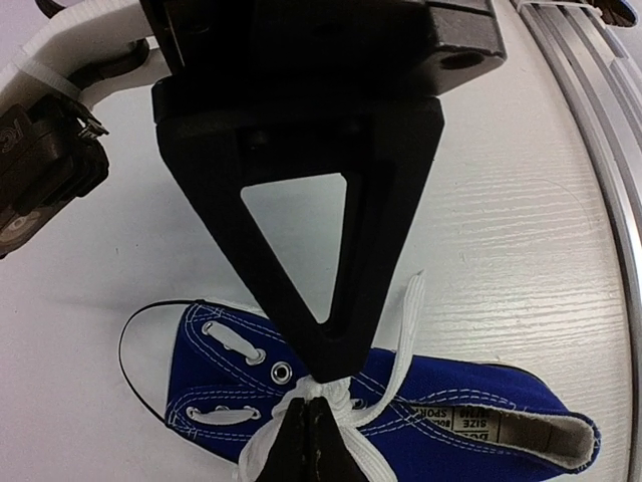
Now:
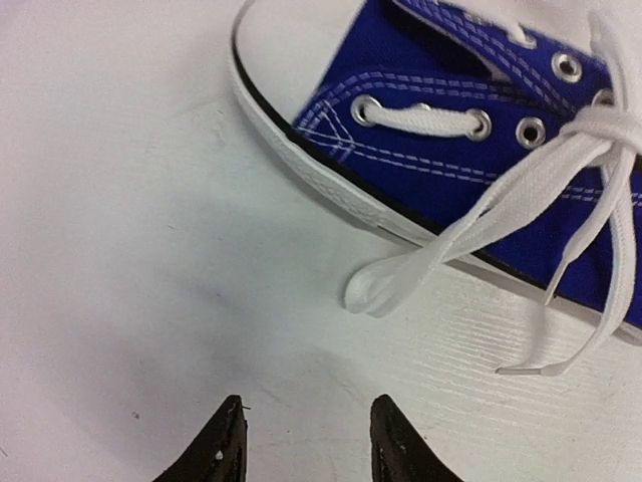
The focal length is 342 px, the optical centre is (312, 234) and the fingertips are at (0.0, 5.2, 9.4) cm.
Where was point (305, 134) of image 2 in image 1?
[172, 425]
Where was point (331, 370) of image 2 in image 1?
out of view
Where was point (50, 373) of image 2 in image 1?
out of view
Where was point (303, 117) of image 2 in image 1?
[168, 417]
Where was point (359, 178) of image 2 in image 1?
[206, 446]
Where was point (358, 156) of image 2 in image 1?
[201, 436]
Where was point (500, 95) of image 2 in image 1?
[257, 395]
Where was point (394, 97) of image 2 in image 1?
[205, 405]
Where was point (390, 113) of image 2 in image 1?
[206, 416]
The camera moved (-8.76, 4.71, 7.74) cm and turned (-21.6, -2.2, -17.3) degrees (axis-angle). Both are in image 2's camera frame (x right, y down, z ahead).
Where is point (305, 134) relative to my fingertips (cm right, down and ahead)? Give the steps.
Match in image 1: (172, 425)
Lens distortion: too large to triangulate
Depth ≈ 10.8 cm
Right of the camera = (x − centre x) × depth ÷ focal length = (305 − 312) × 10.8 ÷ 342 = -0.2 cm
Down from the camera = (y − centre y) × depth ÷ focal length = (134 − 234) × 10.8 ÷ 342 = -3.2 cm
Offset = (right, down, depth) − fingertips = (-0.2, -3.2, 10.8) − (0.0, 5.2, 9.4) = (-0.2, -8.4, 1.4) cm
Between the fingers? no
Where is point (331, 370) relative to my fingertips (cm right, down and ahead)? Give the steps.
Match in image 1: out of view, so can't triangulate
Depth ≈ 13.4 cm
Right of the camera ≈ 0.8 cm
Down from the camera ≈ 5.6 cm
Offset = (right, down, depth) − fingertips = (0.8, 5.6, 13.4) − (0.0, 5.2, 9.4) = (0.8, 0.4, 4.0) cm
Between the fingers? no
